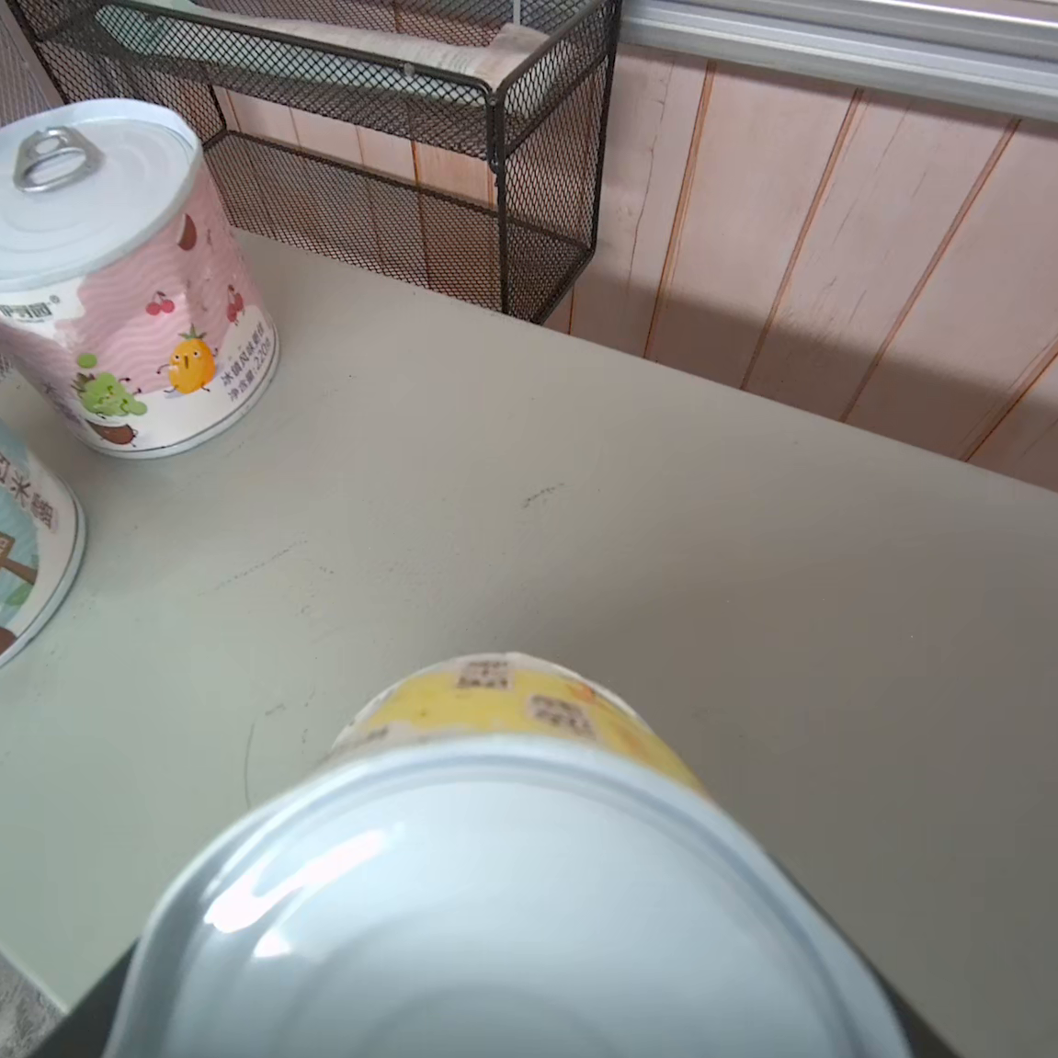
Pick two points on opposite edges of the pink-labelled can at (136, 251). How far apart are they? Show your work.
Real span ≈ 6.9 cm
Edge pixels: (16, 363), (212, 181)
Span in the image = √((212 - 16)² + (363 - 181)²) = 267 px
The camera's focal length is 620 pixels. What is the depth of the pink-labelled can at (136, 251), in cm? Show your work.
Distance from the camera = focal length × real span / span in the image = 620 × 6.9 / 267 = 16.0 cm
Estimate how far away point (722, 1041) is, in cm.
5.7
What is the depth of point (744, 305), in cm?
40.9
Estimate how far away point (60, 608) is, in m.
0.169
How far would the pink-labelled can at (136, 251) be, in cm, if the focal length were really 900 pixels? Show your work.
Distance from the camera = focal length × real span / span in the image = 900 × 6.9 / 267 = 23.3 cm
